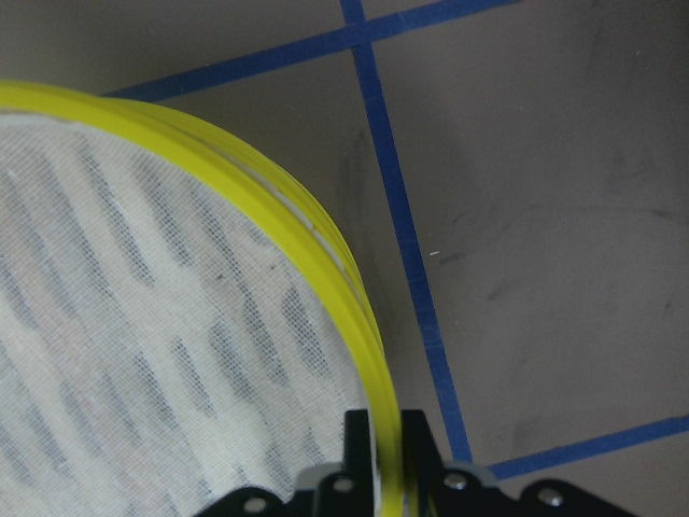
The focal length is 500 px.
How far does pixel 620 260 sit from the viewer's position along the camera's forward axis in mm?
257

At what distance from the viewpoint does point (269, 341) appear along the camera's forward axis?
172 millimetres

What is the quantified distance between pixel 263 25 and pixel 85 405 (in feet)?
0.607

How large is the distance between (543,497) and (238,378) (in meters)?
0.107

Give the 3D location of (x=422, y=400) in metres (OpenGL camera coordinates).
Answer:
(0.038, -0.077, -0.264)

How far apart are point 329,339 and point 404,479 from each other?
4.9 cm

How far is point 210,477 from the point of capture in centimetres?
17.8

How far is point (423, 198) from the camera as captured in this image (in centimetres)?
25.2

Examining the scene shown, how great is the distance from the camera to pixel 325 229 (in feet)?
0.555

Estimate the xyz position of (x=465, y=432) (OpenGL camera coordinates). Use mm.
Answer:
(61, -95, -266)

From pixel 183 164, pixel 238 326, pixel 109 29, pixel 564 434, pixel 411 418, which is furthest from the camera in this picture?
pixel 564 434

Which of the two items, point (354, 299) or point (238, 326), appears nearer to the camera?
point (354, 299)

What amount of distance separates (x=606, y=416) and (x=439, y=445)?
9.1 cm

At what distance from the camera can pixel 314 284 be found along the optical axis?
130mm

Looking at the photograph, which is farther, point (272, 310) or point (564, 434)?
point (564, 434)

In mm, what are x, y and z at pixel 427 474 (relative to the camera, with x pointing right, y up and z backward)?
(18, -52, -118)

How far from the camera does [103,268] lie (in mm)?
166

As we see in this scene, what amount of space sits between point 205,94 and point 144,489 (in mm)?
177

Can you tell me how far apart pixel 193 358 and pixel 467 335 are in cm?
14.5

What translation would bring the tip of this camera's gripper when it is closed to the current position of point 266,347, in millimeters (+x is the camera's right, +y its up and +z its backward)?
(-40, 28, -13)

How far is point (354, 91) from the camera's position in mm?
245

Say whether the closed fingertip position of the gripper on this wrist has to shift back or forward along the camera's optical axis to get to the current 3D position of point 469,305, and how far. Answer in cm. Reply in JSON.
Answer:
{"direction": "forward", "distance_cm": 9.9}

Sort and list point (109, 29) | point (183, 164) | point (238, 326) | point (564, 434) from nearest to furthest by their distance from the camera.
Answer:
point (183, 164) → point (238, 326) → point (109, 29) → point (564, 434)

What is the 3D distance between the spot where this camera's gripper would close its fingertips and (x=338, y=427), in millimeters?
20

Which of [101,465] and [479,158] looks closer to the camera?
[101,465]

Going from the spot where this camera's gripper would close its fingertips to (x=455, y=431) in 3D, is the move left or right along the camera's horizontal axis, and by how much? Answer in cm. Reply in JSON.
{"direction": "right", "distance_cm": 4.5}

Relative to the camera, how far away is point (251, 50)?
242mm
